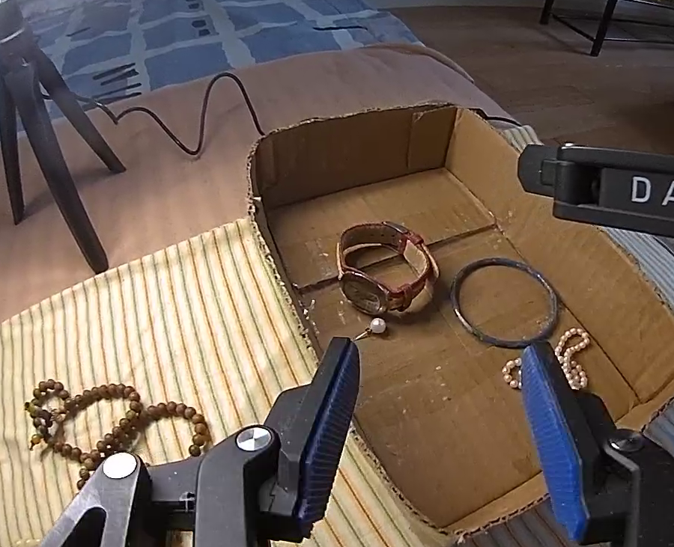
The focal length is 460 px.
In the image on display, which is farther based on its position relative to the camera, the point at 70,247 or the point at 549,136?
the point at 549,136

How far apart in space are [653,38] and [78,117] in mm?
2398

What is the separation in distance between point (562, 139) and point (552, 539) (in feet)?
3.399

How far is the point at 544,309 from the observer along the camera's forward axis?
0.273 meters

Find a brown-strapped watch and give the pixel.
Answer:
(386, 278)

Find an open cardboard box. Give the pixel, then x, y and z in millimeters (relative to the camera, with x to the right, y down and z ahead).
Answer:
[648, 298], at (169, 17, 212)

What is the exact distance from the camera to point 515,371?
24.3 centimetres

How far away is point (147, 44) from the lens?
604 mm

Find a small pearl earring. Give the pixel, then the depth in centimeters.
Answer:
[376,327], 26.6 centimeters

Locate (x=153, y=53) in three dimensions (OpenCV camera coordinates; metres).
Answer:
(-0.281, -0.302, 0.576)

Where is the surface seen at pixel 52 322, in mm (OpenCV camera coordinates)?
(-198, 37, 273)

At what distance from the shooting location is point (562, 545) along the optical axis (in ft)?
0.602

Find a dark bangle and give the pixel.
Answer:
[502, 302]

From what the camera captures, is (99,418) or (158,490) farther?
(99,418)

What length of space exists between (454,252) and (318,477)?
244mm

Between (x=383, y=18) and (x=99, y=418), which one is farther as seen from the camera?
(x=383, y=18)

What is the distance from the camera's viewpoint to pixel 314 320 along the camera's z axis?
0.896 feet

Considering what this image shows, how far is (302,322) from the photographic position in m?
0.211

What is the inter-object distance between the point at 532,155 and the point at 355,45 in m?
0.498

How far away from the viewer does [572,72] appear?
1.274 metres

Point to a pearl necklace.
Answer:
(575,374)

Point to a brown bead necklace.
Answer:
[116,424]

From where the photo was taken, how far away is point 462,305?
27.9 cm
